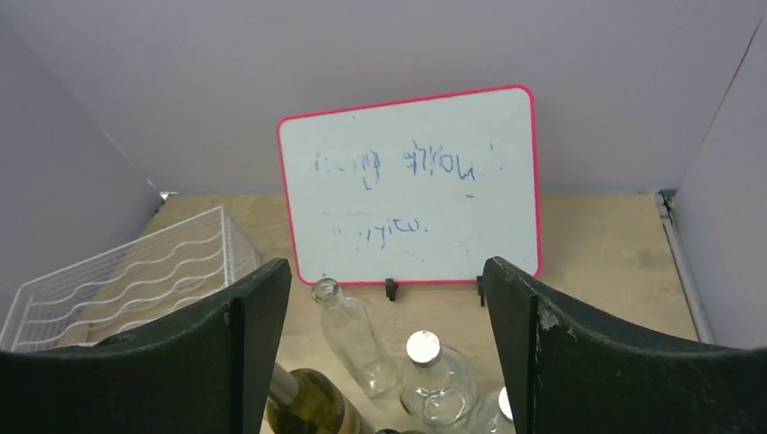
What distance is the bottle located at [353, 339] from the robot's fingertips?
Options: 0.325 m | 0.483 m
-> 0.325 m
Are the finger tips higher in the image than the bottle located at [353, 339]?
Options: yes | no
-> yes
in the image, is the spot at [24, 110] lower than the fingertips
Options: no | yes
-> no
